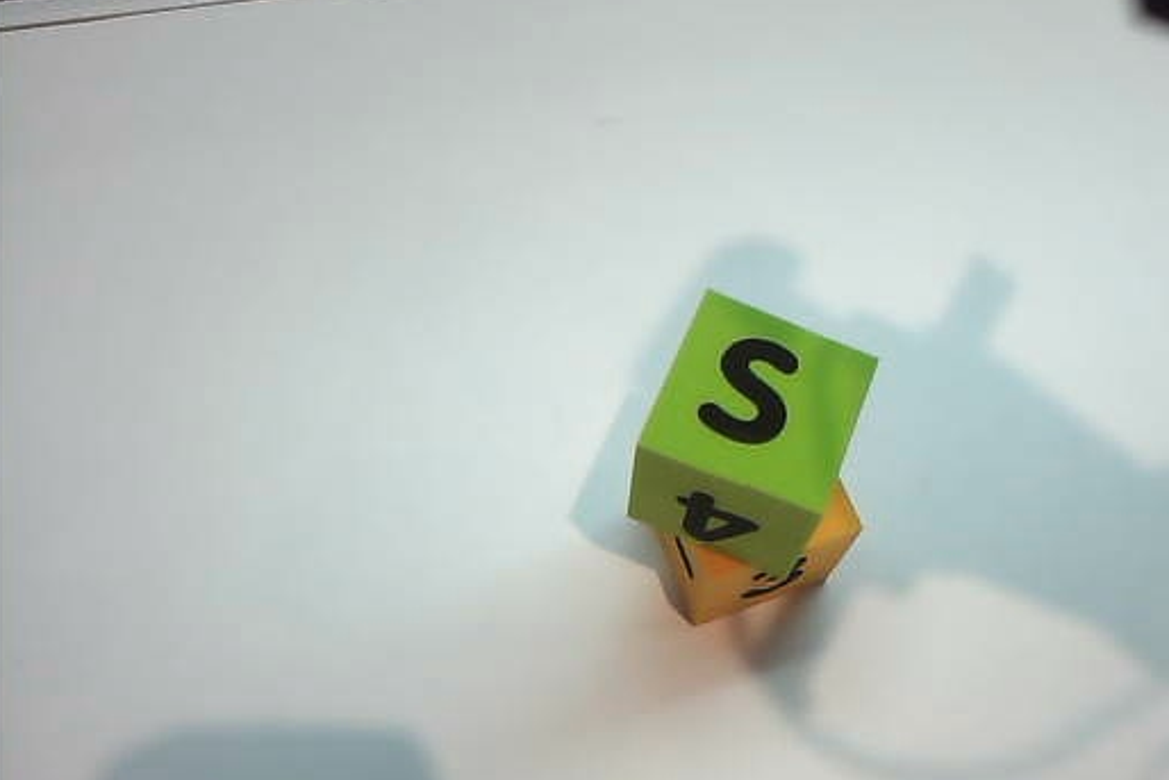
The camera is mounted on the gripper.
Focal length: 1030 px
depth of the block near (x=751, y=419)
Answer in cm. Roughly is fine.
Estimated at 27 centimetres.
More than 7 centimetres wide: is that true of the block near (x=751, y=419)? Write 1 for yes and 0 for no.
0
